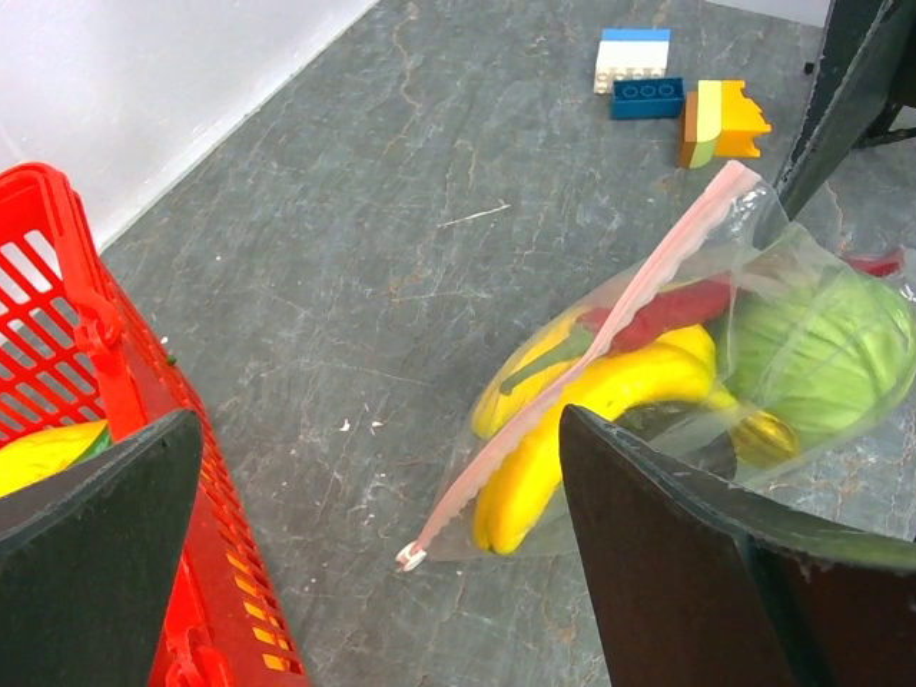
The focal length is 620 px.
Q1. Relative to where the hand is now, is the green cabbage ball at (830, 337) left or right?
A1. It's right for the green cabbage ball at (830, 337).

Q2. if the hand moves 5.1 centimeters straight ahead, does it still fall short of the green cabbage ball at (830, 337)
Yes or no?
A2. yes

